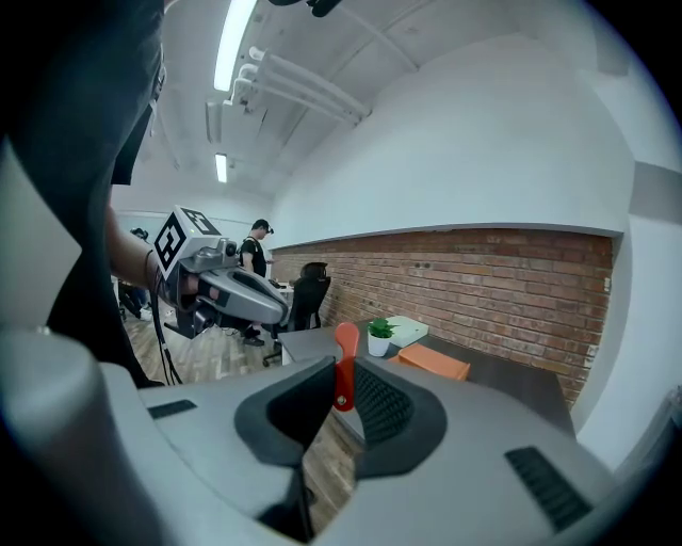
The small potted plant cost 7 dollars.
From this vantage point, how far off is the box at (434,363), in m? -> 0.52 metres
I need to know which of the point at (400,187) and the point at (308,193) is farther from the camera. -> The point at (308,193)
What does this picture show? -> A fisheye view of an office-like room, with a gripper holding a red object near a dark desk and people in the background.
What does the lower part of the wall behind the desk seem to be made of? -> It seems to be made of brick.
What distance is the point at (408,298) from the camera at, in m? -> 1.13 metres
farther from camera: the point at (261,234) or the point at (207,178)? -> The point at (207,178)
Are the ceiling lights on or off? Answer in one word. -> On
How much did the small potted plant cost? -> 7 dollars
